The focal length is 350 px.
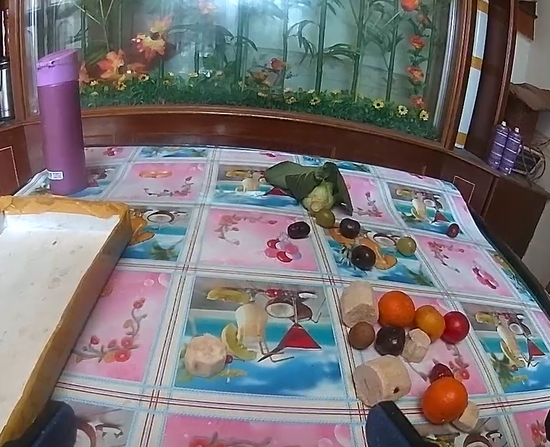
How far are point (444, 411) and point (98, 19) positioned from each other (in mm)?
1543

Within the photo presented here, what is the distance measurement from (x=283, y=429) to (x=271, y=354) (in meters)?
0.066

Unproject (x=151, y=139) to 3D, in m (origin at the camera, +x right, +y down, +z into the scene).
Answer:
(-0.467, -0.345, 1.295)

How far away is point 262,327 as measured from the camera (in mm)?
277

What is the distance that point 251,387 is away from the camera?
0.727 ft

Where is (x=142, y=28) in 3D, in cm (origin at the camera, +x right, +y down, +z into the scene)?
(-45.8, -78.3, 113.5)

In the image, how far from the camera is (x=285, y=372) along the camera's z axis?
0.782 feet

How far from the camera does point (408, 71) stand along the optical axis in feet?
4.409

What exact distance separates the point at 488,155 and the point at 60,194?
1614 mm

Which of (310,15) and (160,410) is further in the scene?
(310,15)

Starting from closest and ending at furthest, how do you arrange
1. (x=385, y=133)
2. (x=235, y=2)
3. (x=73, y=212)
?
(x=73, y=212) → (x=235, y=2) → (x=385, y=133)

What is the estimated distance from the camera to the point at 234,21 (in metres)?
1.197

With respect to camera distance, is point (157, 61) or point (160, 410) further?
point (157, 61)

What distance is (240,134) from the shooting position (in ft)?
4.327

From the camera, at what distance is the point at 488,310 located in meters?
0.354

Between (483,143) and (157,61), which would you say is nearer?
(157,61)

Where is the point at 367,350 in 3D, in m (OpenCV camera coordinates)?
(0.080, 0.101, 0.270)

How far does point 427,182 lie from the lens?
25.15 inches

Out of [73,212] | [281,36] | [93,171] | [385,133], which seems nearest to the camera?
[73,212]

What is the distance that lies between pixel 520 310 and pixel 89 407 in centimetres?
48.4

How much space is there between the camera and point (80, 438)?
15.9 centimetres

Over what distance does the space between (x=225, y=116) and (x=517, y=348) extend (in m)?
1.193

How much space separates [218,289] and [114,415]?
0.150m
